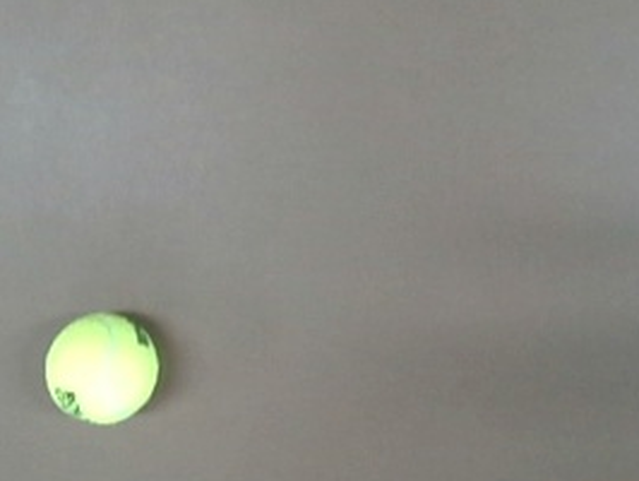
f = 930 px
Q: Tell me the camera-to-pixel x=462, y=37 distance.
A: approx. 59.8 cm
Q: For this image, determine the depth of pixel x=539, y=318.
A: approx. 61.2 cm
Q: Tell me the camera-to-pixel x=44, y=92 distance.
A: approx. 60.0 cm
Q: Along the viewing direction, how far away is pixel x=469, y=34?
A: approx. 59.8 cm
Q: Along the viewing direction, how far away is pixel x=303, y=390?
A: approx. 61.5 cm
